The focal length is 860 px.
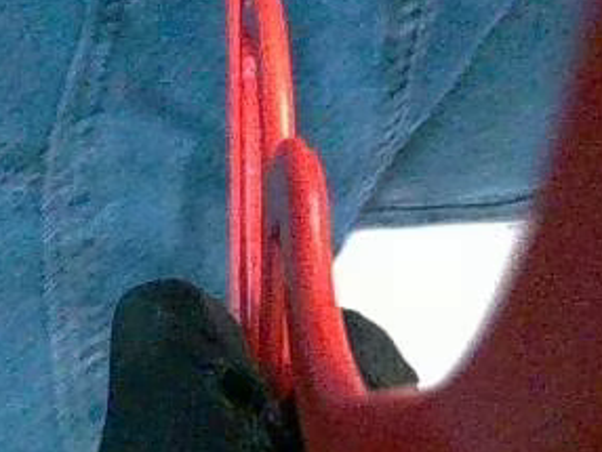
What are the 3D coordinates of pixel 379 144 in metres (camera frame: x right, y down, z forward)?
(0.017, -0.018, 0.196)

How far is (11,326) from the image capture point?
192 mm

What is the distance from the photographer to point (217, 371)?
72 mm

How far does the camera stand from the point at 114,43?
0.672ft

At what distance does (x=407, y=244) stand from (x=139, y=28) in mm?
94

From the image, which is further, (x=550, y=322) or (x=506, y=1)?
(x=506, y=1)

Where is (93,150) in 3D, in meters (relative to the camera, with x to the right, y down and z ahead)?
(-0.049, -0.018, 0.197)

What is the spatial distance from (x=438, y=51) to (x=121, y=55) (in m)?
0.07

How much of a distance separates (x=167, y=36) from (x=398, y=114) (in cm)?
5.8

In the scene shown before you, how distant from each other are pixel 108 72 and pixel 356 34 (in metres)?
0.06

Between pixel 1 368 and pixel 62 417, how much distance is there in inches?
0.86

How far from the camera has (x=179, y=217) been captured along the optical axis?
7.58 inches

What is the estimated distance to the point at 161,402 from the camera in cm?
7.0

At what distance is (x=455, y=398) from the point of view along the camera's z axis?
0.06 meters

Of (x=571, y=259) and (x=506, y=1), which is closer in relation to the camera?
(x=571, y=259)

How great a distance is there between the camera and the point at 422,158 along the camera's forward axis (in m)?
0.21

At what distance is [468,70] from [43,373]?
12.1cm

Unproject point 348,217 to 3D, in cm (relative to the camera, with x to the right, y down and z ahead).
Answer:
(1.0, -0.2, 19.3)

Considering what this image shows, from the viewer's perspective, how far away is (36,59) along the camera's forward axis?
0.675ft

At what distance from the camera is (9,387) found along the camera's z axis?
18.6 cm
